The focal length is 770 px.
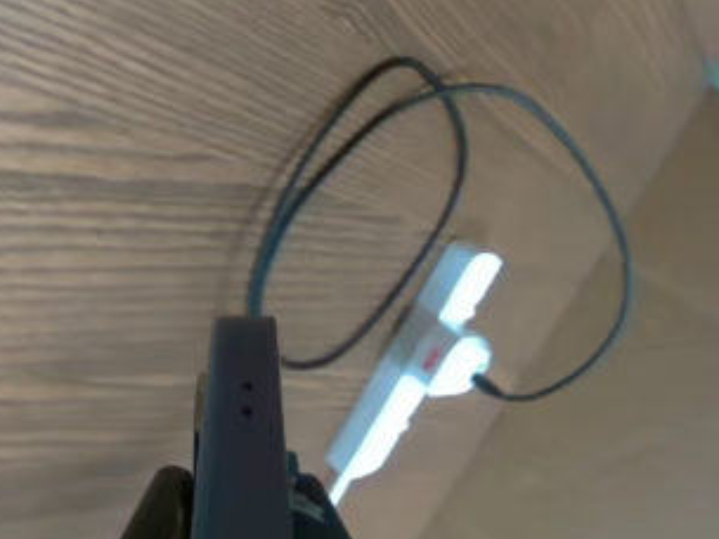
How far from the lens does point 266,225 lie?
1.309 ft

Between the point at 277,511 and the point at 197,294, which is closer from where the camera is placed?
the point at 277,511

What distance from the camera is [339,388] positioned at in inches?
22.88

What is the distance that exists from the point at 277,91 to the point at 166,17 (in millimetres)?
80

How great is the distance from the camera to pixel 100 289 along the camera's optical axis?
32.8cm

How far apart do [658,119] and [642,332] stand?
0.24 meters

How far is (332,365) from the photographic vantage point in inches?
21.66

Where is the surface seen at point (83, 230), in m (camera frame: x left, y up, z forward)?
(0.113, 0.016, 0.303)

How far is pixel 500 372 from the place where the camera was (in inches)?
35.07

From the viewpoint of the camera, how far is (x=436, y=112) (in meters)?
0.47

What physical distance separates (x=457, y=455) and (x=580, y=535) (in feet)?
0.52

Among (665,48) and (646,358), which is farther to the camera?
(646,358)

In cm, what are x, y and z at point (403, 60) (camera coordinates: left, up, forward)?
(-2.2, 11.2, 41.5)

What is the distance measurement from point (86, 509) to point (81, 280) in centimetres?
16.1

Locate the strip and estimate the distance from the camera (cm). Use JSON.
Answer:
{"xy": [422, 351], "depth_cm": 58.0}

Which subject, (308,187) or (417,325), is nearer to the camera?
(308,187)

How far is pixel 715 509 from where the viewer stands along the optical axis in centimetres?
86.3

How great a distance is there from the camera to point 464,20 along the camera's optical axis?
44.3 cm
